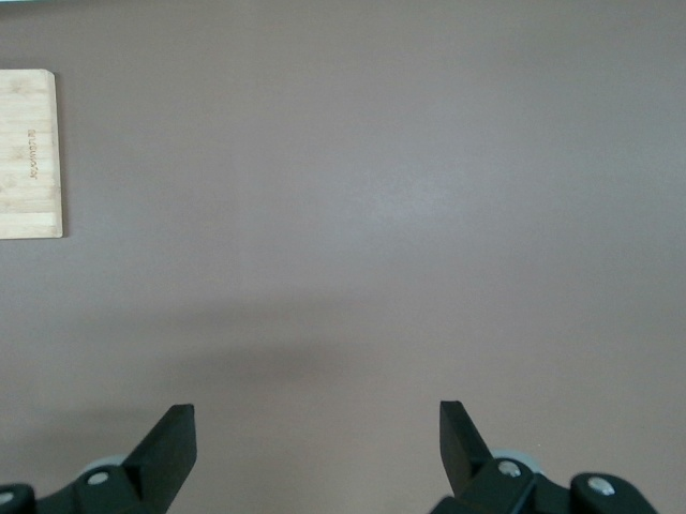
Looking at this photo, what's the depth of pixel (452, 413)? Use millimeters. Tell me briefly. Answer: The depth of pixel (452, 413) is 150 millimeters.
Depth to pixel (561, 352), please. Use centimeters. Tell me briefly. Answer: Pixel (561, 352) is at a depth of 62.2 centimeters.
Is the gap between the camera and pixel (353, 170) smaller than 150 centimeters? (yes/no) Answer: yes
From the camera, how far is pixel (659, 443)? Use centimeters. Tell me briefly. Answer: Pixel (659, 443) lies at roughly 62.8 centimeters from the camera.
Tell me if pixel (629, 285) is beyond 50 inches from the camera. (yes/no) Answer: no
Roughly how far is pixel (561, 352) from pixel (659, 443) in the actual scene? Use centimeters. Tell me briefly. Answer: The actual distance between pixel (561, 352) and pixel (659, 443) is close to 20.9 centimeters.
